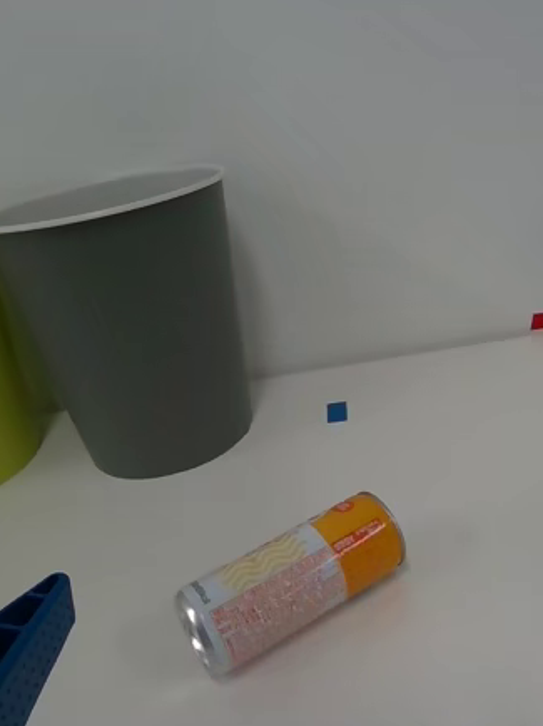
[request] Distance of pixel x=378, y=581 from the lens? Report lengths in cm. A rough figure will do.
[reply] 39 cm
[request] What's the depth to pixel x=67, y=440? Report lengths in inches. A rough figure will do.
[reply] 26 in
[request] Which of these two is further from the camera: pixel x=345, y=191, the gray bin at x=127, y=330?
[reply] Pixel x=345, y=191
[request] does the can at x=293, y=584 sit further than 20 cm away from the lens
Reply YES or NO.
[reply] YES
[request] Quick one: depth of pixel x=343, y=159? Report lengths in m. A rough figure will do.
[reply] 0.63 m
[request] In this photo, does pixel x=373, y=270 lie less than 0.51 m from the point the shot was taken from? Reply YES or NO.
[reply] NO
